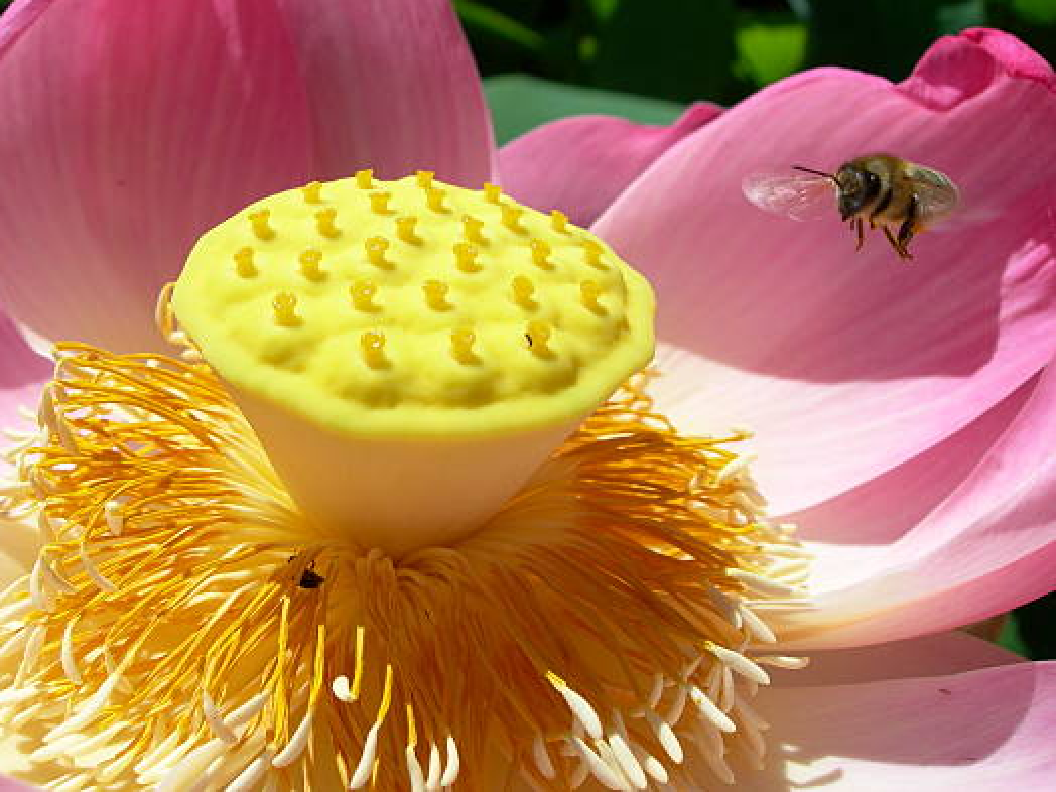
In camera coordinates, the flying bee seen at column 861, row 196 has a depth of 0.218 m.
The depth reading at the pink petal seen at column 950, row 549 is 0.204 m.
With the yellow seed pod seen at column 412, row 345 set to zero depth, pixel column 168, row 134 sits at 0.044 m.
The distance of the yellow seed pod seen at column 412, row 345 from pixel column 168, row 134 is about 0.056 m.
